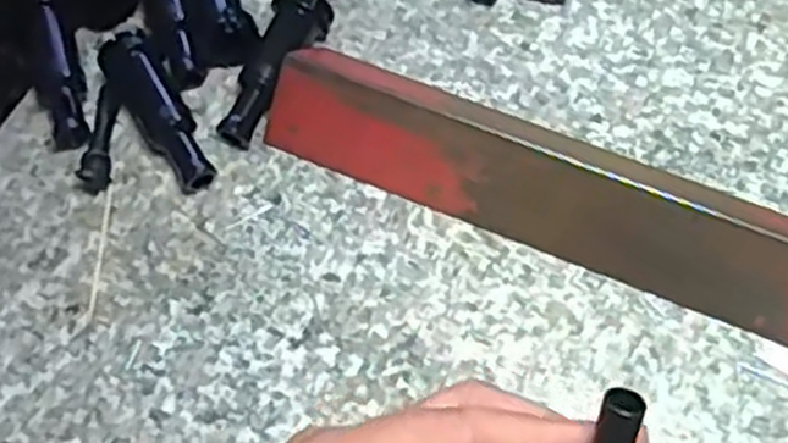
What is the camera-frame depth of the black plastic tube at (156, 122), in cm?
36.2
